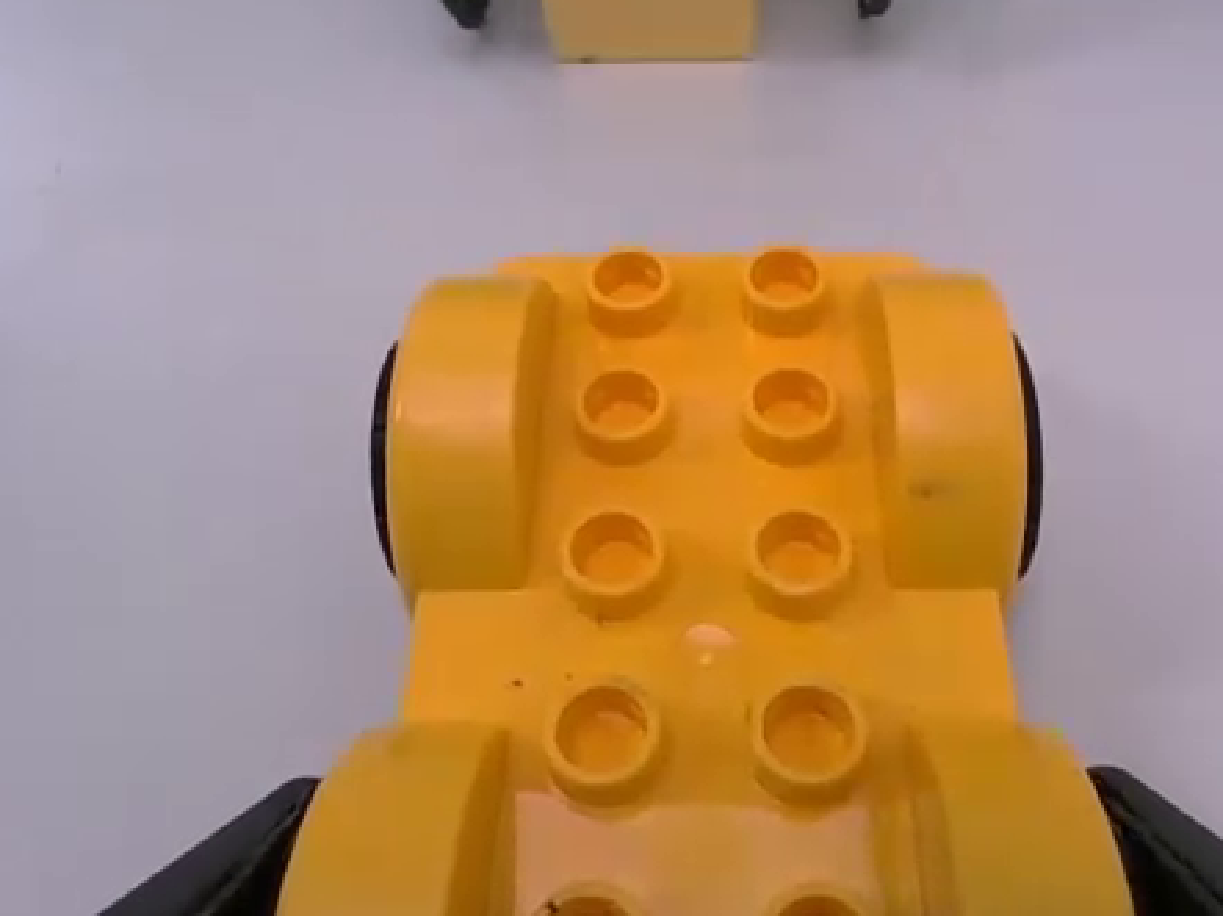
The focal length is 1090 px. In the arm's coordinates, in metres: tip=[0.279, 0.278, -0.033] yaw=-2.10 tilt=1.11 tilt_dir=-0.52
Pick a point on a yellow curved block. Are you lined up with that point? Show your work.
Yellow curved block: pixel (706, 817)
Where the gripper would land, going straight down: (708, 839)
Error right in the image ≈ 0.000 m
Error up in the image ≈ -0.002 m
Image right, in the arm's axes = (cos(yaw), sin(yaw)) = (cos(-2.10), sin(-2.10)) = (-0.505, -0.863)
Image up, in the arm's axes = (-sin(yaw), cos(yaw)) = (0.863, -0.505)
Move = error right × image right + error up × image up = 0.000 × (-0.505, -0.863) + (-0.002) × (0.863, -0.505) = (-0.002, 0.001) m
New position = tip + move = (0.279, 0.278) + (-0.002, 0.001) = (0.277, 0.279) m
Length of the move = √((-0.002)² + 0.001²) = 0.002 m
Lined up (within 0.02 m)? 0.002 < 0.02, so yes
